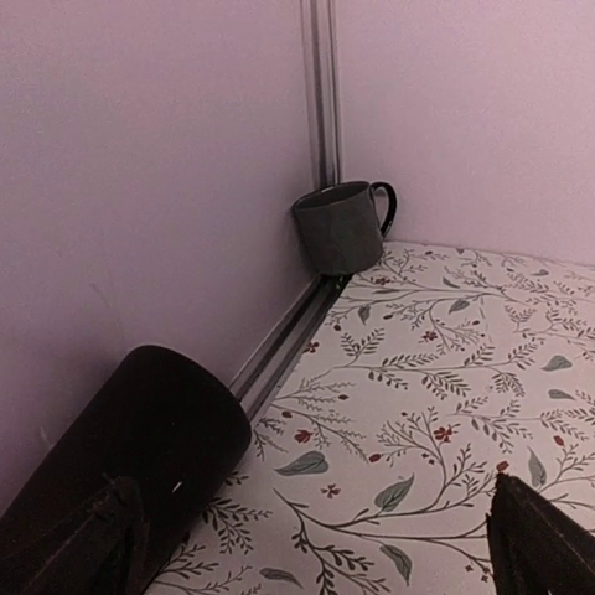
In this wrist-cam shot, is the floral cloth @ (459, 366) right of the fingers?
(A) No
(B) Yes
(B)
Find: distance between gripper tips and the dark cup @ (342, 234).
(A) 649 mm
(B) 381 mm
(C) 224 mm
(B)
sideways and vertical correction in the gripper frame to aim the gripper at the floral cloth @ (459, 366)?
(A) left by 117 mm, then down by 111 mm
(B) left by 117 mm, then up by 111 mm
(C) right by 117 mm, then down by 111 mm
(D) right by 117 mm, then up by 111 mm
(C)
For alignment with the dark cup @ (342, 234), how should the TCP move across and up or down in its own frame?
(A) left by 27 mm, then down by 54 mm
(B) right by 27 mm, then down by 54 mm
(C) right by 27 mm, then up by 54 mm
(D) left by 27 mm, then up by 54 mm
(B)
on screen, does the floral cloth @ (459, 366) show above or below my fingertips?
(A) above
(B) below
(A)
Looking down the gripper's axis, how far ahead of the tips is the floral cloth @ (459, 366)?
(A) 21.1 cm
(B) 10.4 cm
(A)
